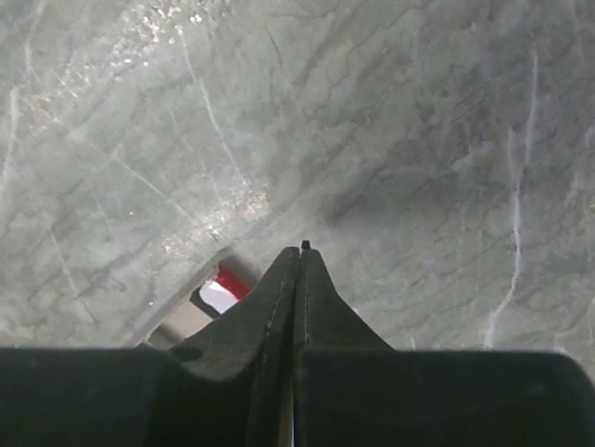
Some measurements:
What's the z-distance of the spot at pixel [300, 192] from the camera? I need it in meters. 0.160
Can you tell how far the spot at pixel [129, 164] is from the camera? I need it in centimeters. 16.2
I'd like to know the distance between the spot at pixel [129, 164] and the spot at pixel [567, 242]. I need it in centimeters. 14.1
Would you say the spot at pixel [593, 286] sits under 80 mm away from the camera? No.
